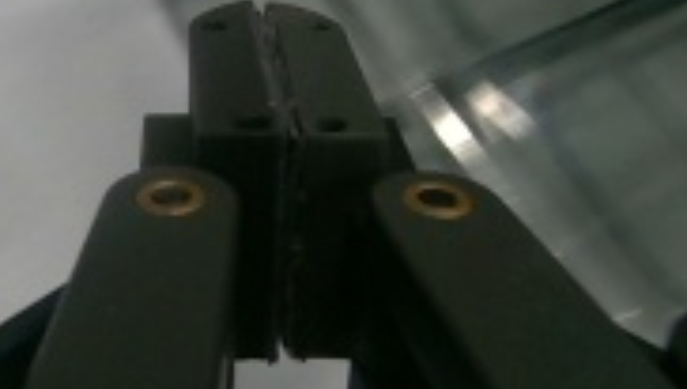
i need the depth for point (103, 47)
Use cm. Somewhere near 15.0 cm.
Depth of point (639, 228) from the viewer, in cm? Maybe 18.3 cm.
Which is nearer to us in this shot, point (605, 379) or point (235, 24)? Point (605, 379), I think.
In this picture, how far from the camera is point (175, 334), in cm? Somewhere near 6.0 cm.
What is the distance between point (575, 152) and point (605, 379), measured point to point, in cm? My estimate is 13.0 cm.
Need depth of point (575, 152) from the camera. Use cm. It's 18.5 cm away.
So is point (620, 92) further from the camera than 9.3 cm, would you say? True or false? True
